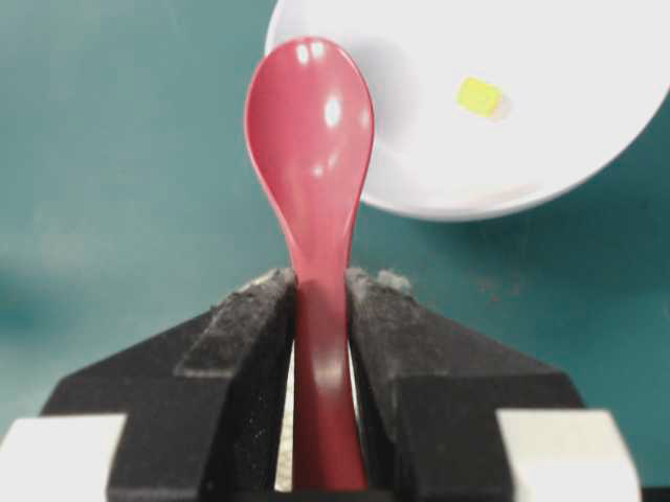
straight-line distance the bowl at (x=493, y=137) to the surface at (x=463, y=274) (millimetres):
59
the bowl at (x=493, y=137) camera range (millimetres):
286
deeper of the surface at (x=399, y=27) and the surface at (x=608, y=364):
surface at (x=399, y=27)
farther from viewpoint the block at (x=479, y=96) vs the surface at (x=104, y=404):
block at (x=479, y=96)
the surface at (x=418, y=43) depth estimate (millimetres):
311
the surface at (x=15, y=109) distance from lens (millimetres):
371
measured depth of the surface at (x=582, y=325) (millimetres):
268
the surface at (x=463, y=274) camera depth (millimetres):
283
